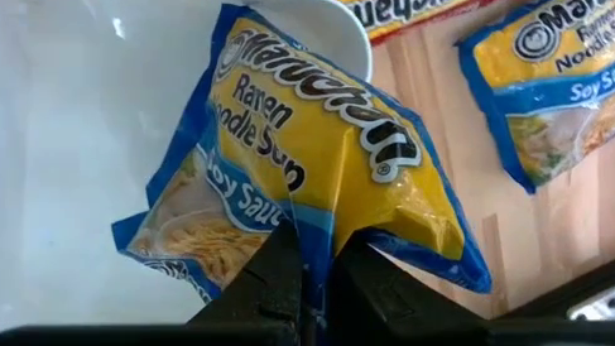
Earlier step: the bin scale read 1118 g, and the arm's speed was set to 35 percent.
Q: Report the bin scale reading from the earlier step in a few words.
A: 1118 g
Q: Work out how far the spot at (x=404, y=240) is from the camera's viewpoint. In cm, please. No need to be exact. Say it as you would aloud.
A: nine centimetres
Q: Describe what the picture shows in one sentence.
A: A dark gripper holds a yellow and blue packet of Maruchan soy sauce ramen noodle soup above a white object, with more Maruchan packaging on a wooden surface nearby.
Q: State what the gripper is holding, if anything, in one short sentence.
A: The gripper is holding a yellow and blue Maruchan ramen noodle packet.
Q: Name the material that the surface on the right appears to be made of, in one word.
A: Wood
